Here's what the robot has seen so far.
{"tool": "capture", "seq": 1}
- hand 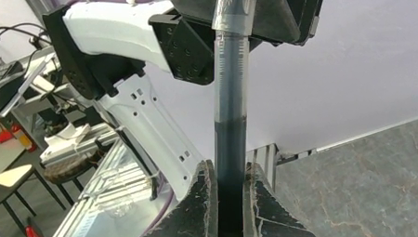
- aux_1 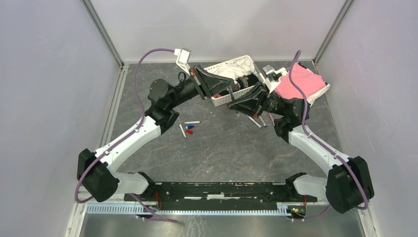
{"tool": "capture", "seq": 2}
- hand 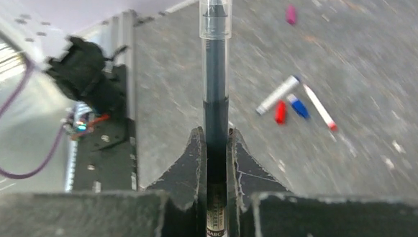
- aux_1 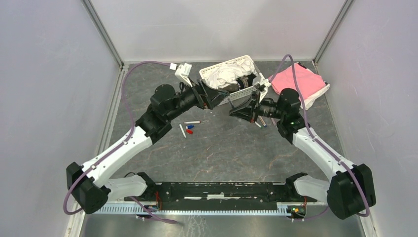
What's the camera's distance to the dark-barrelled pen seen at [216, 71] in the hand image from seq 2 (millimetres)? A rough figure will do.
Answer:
approximately 108 millimeters
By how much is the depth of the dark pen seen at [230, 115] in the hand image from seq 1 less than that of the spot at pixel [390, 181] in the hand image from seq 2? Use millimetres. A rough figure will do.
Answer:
239 millimeters
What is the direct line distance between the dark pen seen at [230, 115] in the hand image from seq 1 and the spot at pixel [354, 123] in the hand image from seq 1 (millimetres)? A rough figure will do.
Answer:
approximately 785 millimeters
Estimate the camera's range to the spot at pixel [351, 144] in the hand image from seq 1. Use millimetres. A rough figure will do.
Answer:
approximately 756 millimeters
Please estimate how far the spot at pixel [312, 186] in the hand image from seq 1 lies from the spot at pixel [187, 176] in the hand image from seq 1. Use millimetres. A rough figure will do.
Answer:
approximately 268 millimeters
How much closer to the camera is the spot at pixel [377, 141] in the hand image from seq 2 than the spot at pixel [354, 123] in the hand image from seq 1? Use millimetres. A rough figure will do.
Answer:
455 millimeters
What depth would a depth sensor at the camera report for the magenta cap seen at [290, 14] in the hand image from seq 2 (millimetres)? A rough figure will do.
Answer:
approximately 561 millimeters
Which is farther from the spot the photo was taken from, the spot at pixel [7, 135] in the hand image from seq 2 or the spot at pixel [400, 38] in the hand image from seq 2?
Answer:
the spot at pixel [7, 135] in the hand image from seq 2
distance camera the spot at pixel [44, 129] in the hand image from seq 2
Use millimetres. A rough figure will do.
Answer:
approximately 635 millimeters
